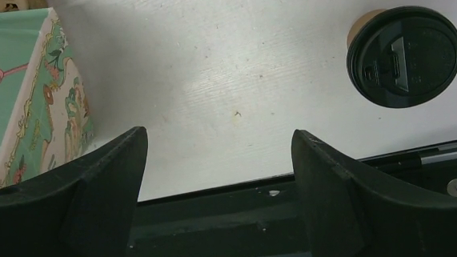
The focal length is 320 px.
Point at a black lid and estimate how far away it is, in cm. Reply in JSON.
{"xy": [404, 57], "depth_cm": 25.8}
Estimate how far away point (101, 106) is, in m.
0.452
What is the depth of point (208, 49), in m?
0.390
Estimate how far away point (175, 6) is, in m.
0.376
